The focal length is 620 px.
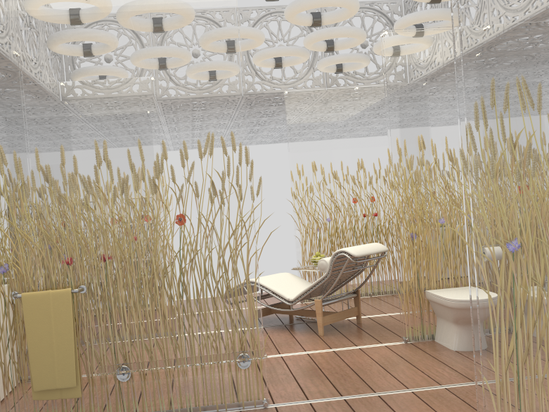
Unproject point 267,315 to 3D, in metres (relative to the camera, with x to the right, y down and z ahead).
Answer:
(-0.07, 1.15, 6.54)

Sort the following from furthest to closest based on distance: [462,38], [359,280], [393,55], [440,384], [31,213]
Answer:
1. [359,280]
2. [393,55]
3. [440,384]
4. [31,213]
5. [462,38]

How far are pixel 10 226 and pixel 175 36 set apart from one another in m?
1.49

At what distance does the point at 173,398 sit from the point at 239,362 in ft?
1.49

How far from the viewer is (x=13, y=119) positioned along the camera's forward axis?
11.9 ft

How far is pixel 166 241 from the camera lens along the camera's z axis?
3.74 metres

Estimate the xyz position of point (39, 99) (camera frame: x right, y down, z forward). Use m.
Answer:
(-1.39, -0.63, 3.64)

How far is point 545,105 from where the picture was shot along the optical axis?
8.95ft

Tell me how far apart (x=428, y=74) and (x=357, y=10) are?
3.77 feet

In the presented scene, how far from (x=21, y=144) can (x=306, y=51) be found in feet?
15.4

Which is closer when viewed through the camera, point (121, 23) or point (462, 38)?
point (462, 38)

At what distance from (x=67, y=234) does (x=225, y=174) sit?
101 centimetres

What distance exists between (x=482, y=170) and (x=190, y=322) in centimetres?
196

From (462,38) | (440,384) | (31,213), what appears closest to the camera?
(462,38)

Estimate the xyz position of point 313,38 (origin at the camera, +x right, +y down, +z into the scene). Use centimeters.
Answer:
(42, -184, 695)

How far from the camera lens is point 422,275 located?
5258mm

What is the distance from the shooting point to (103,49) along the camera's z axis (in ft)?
12.1

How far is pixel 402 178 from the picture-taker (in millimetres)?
5237

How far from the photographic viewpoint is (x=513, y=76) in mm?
2709

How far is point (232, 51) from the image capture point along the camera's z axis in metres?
3.80

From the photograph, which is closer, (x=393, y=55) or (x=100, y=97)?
(x=100, y=97)

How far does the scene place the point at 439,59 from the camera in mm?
5286

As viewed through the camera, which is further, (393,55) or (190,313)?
(393,55)
